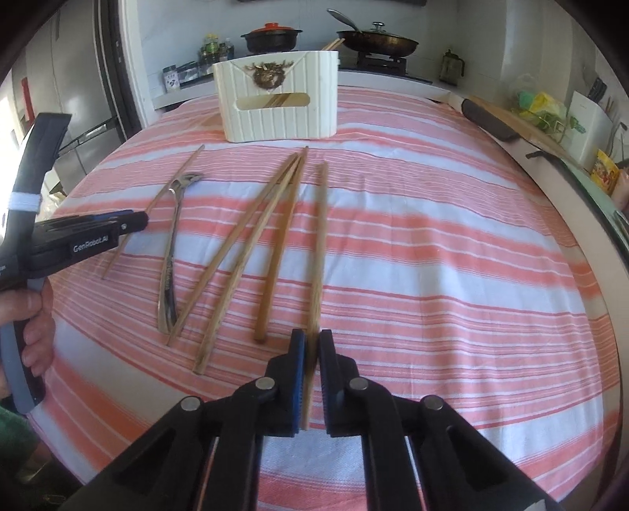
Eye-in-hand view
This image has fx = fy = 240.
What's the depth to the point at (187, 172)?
About 24.9 cm.

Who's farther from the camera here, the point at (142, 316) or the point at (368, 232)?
I think the point at (368, 232).

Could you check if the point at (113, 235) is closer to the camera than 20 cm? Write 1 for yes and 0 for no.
1

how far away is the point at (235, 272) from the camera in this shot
Approximately 15.2 cm.

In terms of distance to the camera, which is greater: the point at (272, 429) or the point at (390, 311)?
The point at (390, 311) is the farther one.

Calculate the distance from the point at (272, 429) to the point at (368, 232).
I'd say 14.9 cm.

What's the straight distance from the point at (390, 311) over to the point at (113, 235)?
They're about 18.7 cm apart.

